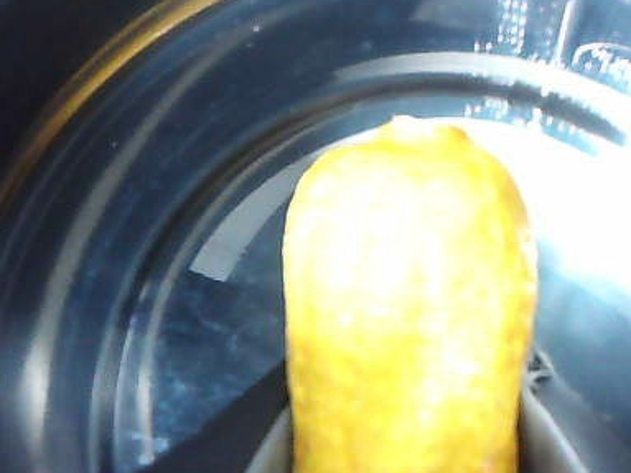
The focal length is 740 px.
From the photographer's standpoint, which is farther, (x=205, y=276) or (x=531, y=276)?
(x=205, y=276)

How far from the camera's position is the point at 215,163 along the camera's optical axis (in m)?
0.166

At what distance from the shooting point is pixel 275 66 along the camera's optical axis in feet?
0.519

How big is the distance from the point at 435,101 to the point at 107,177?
2.81 inches

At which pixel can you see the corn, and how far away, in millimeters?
(409, 378), 95 millimeters

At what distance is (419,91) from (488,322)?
0.080 meters

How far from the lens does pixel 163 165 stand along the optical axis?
16.2 centimetres

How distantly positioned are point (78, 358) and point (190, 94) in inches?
2.36

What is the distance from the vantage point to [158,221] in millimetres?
167

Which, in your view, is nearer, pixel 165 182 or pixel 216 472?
pixel 216 472

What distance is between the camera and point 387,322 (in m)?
0.095

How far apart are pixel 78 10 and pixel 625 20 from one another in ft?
0.331

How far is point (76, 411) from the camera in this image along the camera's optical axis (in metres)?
0.163

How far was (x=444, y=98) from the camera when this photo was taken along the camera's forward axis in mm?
164

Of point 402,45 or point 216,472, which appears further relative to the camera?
point 402,45

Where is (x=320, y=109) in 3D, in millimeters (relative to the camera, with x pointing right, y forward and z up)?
(1, 167, 28)

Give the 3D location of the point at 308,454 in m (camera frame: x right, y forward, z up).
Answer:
(-0.001, 0.101, -0.029)

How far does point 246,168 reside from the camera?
16.9cm
